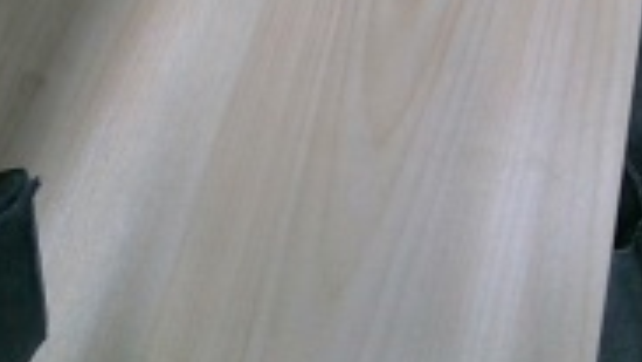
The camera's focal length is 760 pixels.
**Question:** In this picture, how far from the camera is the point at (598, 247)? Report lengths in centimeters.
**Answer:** 20.2cm

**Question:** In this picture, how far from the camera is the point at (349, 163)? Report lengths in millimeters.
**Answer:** 186mm

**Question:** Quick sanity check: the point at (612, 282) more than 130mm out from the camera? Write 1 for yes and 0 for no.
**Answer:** 1

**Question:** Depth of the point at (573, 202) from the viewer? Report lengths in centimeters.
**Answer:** 20.4cm

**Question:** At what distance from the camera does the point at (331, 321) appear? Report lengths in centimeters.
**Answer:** 17.5cm

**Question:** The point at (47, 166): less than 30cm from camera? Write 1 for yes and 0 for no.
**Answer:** 1

